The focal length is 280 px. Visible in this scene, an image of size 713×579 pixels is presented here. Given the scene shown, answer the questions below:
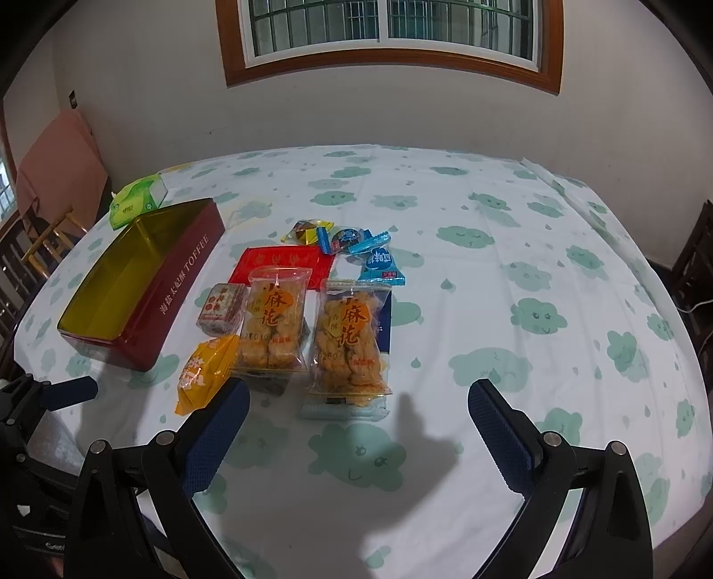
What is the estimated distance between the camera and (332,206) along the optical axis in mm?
360

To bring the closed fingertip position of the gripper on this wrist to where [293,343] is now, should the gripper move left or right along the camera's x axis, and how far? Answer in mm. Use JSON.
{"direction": "left", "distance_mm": 42}

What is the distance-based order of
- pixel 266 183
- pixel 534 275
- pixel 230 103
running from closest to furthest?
pixel 534 275, pixel 266 183, pixel 230 103

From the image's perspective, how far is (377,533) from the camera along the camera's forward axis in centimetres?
12.3

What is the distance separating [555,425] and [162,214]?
0.535 metres

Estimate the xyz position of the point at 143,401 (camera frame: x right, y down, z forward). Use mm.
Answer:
(-194, 91, 180)

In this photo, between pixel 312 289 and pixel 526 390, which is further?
pixel 312 289

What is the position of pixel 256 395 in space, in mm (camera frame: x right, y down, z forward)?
(-77, 71, 190)

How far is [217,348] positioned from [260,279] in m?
0.068

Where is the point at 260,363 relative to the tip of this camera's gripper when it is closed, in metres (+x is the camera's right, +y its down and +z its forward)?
(-0.063, 0.003, 0.036)

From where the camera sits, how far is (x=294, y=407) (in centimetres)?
18.4

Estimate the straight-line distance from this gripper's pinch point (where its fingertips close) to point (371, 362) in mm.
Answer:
42

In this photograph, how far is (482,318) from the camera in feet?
0.744

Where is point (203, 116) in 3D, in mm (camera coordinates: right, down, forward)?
(-849, -1023, 1078)

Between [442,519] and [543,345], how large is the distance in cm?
16.7

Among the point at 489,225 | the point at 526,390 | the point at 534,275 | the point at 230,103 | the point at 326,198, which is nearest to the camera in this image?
the point at 526,390

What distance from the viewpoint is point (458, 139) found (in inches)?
38.95

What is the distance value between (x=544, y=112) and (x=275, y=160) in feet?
3.700

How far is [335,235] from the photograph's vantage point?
284 mm

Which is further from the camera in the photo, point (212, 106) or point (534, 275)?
point (212, 106)

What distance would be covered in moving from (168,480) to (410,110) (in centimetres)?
127.4

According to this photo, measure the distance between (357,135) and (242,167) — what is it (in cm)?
76.2

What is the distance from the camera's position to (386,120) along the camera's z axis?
3.296ft

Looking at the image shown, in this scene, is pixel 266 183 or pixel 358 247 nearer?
pixel 358 247

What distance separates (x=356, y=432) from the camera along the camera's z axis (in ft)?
0.557

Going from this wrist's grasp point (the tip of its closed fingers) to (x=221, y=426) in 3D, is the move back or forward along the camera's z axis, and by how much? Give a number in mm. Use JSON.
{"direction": "back", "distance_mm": 51}

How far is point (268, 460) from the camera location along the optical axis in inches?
6.18
